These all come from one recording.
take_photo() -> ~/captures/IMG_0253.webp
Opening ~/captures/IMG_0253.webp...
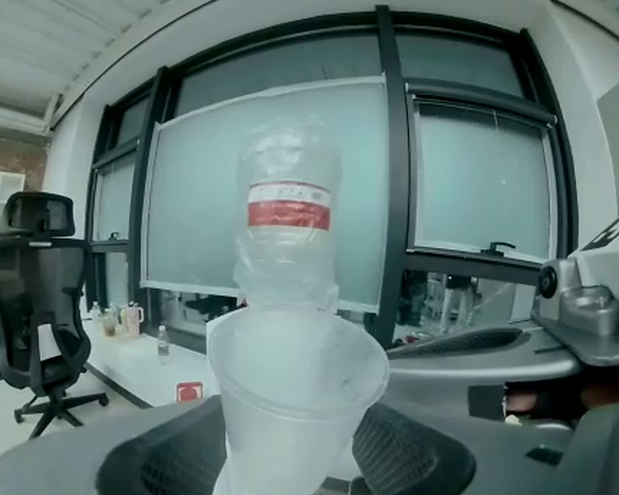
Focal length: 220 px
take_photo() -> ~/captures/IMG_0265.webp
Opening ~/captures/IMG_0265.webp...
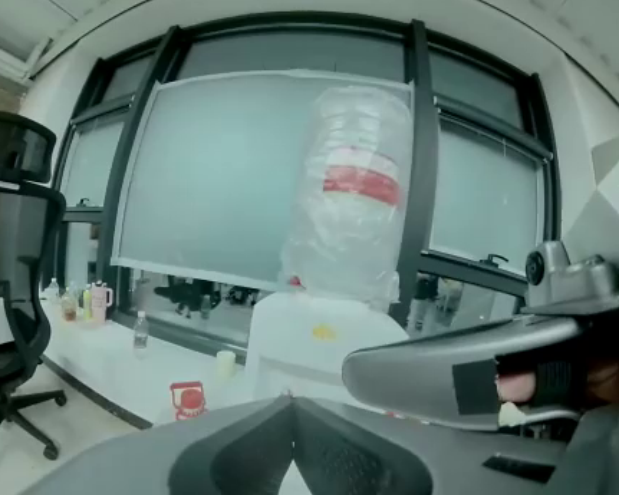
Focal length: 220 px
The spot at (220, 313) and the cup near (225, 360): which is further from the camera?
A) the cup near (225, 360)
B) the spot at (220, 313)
B) the spot at (220, 313)
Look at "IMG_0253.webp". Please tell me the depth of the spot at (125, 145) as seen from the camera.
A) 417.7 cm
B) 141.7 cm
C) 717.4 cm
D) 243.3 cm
B) 141.7 cm
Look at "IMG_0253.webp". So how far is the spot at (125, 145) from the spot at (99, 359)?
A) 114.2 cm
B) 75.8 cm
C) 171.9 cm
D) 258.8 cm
C) 171.9 cm
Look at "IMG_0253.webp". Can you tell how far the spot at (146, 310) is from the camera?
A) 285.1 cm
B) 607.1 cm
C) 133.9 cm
C) 133.9 cm
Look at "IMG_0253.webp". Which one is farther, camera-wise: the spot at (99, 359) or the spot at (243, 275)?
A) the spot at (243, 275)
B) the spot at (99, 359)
B) the spot at (99, 359)
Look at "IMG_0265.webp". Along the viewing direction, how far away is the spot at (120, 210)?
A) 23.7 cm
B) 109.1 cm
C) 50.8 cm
B) 109.1 cm
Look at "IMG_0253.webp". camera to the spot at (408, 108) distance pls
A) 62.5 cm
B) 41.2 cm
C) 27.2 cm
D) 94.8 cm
D) 94.8 cm
